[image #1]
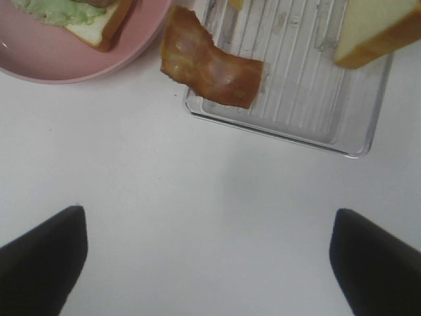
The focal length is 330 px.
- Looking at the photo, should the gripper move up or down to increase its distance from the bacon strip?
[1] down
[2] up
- 1
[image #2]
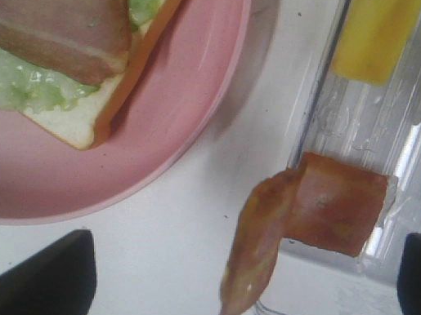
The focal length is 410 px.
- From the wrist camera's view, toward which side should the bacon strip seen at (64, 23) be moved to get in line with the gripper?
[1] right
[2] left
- 1
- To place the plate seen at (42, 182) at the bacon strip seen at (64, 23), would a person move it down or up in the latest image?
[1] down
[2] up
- 2
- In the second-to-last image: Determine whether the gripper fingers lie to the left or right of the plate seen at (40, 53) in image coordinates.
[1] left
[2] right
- 2
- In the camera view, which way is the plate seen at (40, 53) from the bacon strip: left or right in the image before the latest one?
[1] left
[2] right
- 1
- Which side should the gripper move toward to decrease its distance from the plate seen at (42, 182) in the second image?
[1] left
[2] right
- 1
